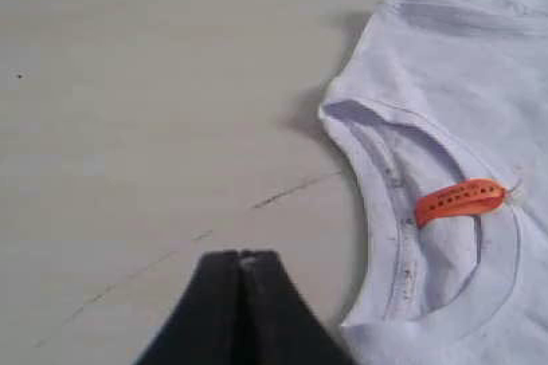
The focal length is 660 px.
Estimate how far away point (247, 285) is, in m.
0.100
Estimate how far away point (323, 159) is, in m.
0.414
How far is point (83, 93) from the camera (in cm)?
49.4
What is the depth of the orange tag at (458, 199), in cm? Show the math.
True size ≈ 4.9 cm
Opposite edges: (415, 209), (506, 190)
Size in pixels = √((506 - 415)² + (209 - 190)²) = 93 px
Depth = focal length · true size / size in pixels = 660 · 4.9 / 93 = 34.8 cm
